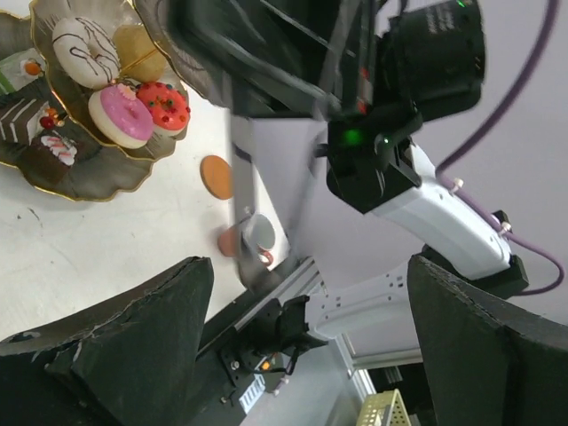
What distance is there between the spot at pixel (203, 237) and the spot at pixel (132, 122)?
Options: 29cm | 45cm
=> 29cm
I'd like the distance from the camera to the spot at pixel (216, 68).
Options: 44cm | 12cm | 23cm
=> 12cm
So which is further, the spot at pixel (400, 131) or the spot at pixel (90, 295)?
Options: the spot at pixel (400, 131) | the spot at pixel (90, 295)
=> the spot at pixel (90, 295)
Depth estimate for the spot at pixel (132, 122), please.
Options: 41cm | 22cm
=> 41cm
